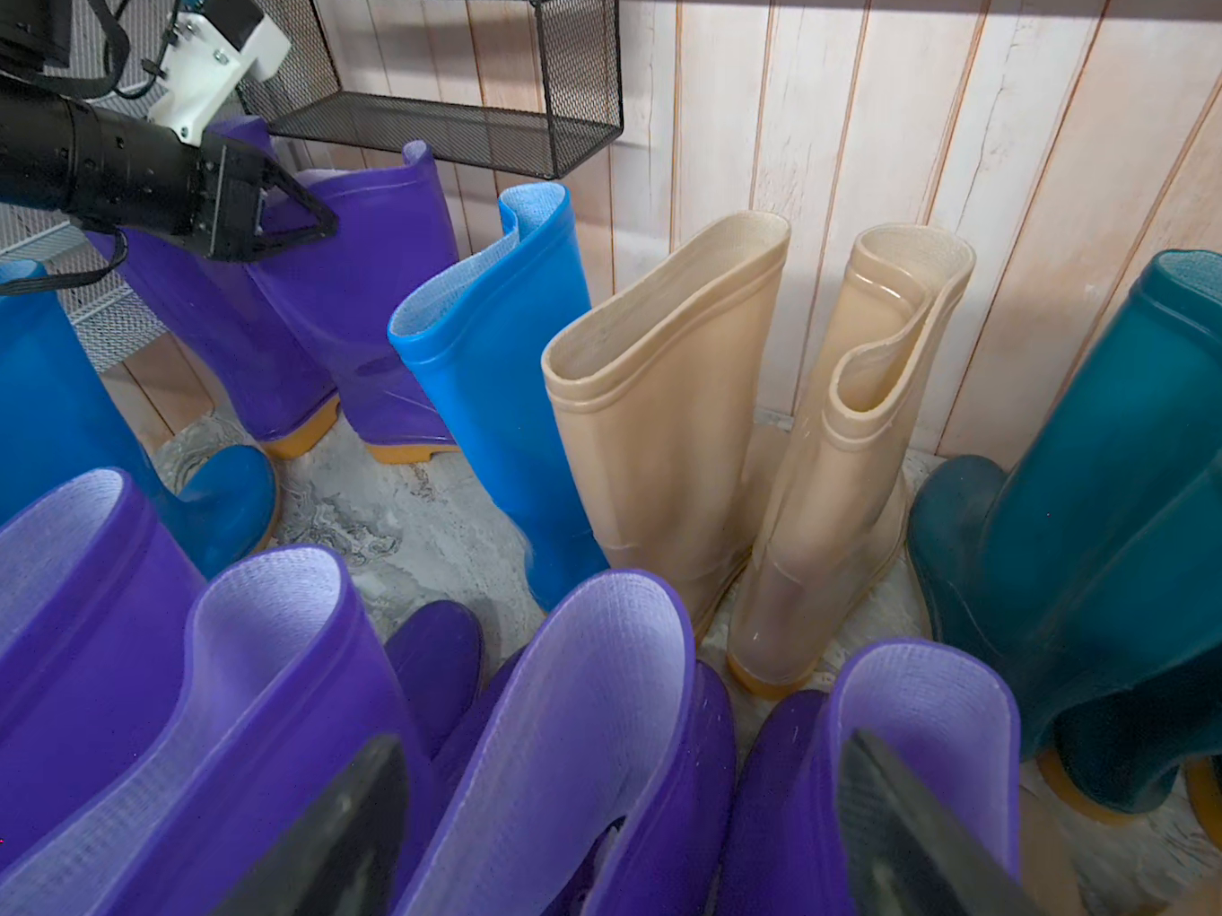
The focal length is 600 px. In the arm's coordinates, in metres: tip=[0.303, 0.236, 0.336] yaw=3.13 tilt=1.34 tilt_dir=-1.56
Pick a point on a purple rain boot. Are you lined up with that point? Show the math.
Purple rain boot: at (914, 691)
Spot straight below the gripper: (651, 898)
Gap right in the picture ≈ 0.071 m
Gap up in the picture ≈ 0.040 m
Picture right, in the arm's axes = (cos(yaw), sin(yaw)) = (cos(3.13), sin(3.13)) = (-1.000, 0.012)
Picture up, in the arm's axes = (-sin(yaw), cos(yaw)) = (-0.012, -1.000)
Move = gap right × picture right + gap up × picture up = 0.071 × (-1.000, 0.012) + 0.040 × (-0.012, -1.000) = (-0.071, -0.039) m
Goal = tip + move = (0.303, 0.236) + (-0.071, -0.039) = (0.232, 0.197) m
Distance to move = √((-0.071)² + (-0.039)²) = 0.081 m
Lined up (within 0.02 m)? 0.081 ≥ 0.02, so no
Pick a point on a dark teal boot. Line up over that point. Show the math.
Dark teal boot: at (1201, 485)
Spot straight below the gripper: (651, 898)
Gap right in the picture ≈ 0.207 m
Gap up in the picture ≈ 0.119 m
Picture right, in the arm's axes = (cos(yaw), sin(yaw)) = (cos(3.13), sin(3.13)) = (-1.000, 0.012)
Picture up, in the arm's axes = (-sin(yaw), cos(yaw)) = (-0.012, -1.000)
Move = gap right × picture right + gap up × picture up = 0.207 × (-1.000, 0.012) + 0.119 × (-0.012, -1.000) = (-0.208, -0.117) m
Goal = tip + move = (0.303, 0.236) + (-0.208, -0.117) = (0.095, 0.119) m
Distance to move = √((-0.208)² + (-0.117)²) = 0.239 m
Lined up already (within 0.02 m)? 0.239 ≥ 0.02, so no
